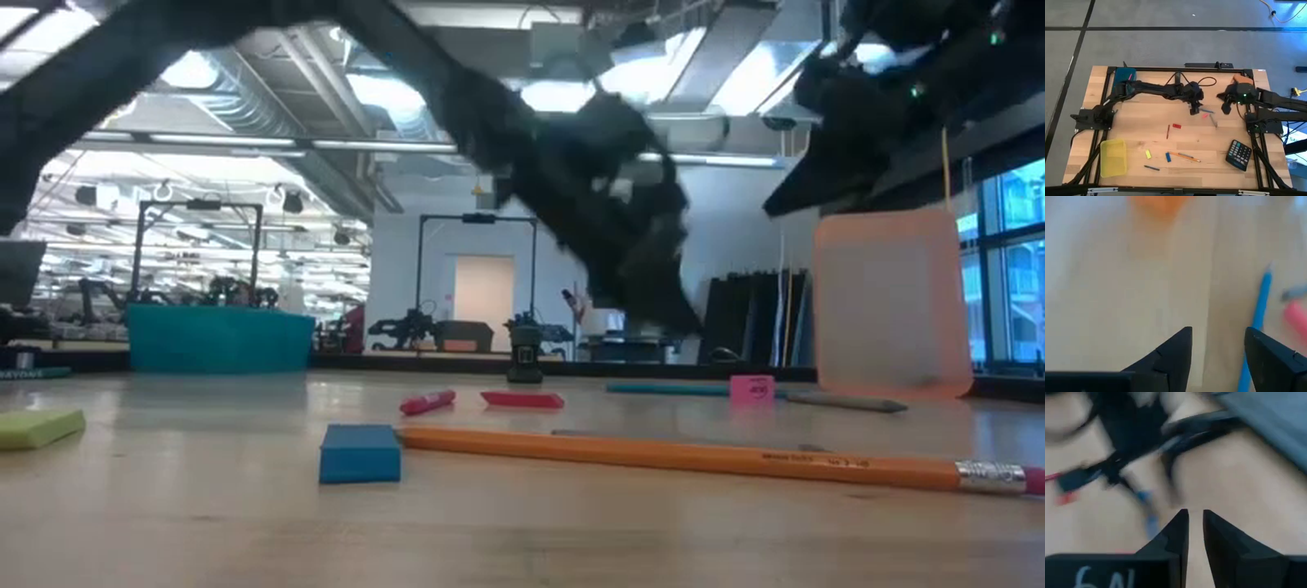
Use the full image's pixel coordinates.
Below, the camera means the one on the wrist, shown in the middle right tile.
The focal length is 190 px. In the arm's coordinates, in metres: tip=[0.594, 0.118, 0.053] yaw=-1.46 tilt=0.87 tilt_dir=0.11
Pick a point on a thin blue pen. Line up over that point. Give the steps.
Thin blue pen: pixel (1261, 301)
Going straight down, the gripper lands at: (1216, 354)
Offset right in the picture ≈ 0.041 m
Offset up in the picture ≈ 0.044 m
Picture right, in the arm's axes = (cos(yaw), sin(yaw)) = (cos(-1.46), sin(-1.46)) = (0.111, -0.994)
Picture up, in the arm's axes = (-sin(yaw), cos(yaw)) = (0.994, 0.111)
Move = offset right × picture right + offset up × picture up = 0.041 × (0.111, -0.994) + 0.044 × (0.994, 0.111) = (0.048, -0.036) m
Goal = tip + move = (0.594, 0.118) + (0.048, -0.036) = (0.642, 0.082) m
Distance to move = √(0.048² + (-0.036)²) = 0.060 m
Lined up before the move (within 0.02 m)? 0.060 ≥ 0.02, so no
